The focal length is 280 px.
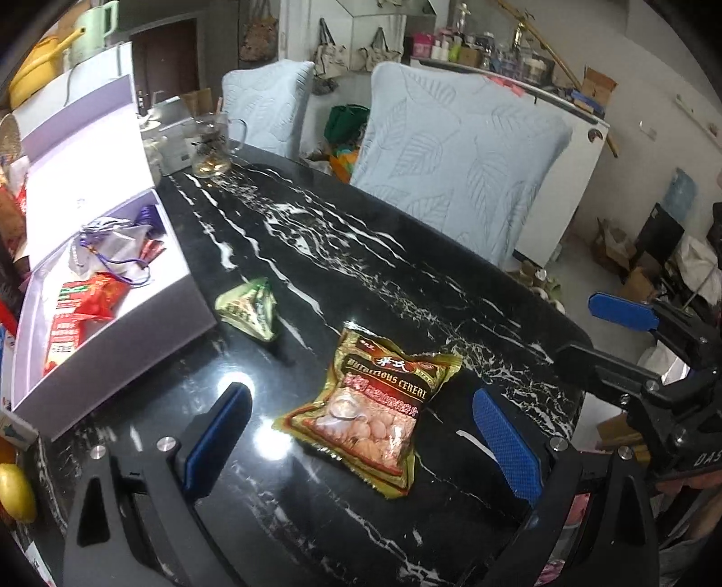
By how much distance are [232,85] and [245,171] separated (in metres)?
0.581

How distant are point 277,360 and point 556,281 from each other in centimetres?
168.6

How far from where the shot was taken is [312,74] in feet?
1.599

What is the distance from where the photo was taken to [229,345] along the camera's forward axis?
19.7 cm

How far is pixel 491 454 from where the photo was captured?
151mm

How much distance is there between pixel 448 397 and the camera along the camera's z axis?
180 mm

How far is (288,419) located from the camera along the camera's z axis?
13.8cm

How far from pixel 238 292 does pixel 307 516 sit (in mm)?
169

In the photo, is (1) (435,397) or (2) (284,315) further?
(2) (284,315)

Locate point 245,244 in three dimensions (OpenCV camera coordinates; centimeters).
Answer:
(-12.3, -6.6, 27.7)

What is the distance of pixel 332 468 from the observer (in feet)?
0.478

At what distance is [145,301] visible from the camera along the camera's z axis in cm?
14.6

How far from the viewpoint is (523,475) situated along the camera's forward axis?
61mm

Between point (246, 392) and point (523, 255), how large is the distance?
173.1cm

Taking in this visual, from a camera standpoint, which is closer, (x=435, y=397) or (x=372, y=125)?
(x=435, y=397)

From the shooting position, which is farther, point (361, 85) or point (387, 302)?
point (361, 85)

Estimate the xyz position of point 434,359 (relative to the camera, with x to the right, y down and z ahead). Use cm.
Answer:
(5.0, 3.6, 17.7)
